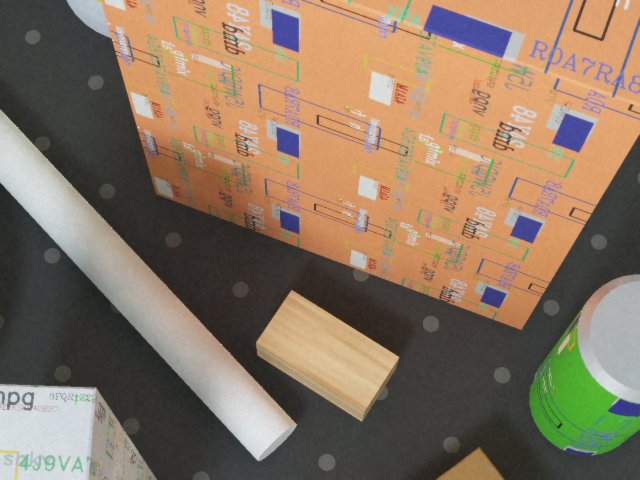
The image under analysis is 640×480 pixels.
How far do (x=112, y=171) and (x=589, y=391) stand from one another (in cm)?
27.7

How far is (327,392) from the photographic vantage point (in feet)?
2.214

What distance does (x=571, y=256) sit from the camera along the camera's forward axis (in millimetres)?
714

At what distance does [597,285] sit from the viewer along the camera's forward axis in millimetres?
710

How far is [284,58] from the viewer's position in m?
0.506

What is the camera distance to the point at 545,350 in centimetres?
69.9

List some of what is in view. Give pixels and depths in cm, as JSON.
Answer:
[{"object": "block", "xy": [326, 355], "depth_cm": 67.1}]

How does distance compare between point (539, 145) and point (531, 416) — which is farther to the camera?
point (531, 416)

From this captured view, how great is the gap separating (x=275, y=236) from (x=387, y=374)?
0.309ft

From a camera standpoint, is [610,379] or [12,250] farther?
[12,250]

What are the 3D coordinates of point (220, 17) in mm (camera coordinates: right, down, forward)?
(-34, -77, 495)

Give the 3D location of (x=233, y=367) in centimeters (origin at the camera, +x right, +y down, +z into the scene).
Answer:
(-4.1, 6.0, 67.1)

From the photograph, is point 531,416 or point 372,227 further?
point 531,416

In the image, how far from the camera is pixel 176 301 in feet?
2.242

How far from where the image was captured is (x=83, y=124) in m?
0.732

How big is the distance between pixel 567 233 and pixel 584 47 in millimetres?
129

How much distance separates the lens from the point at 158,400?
689 mm

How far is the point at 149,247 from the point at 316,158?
0.155 metres
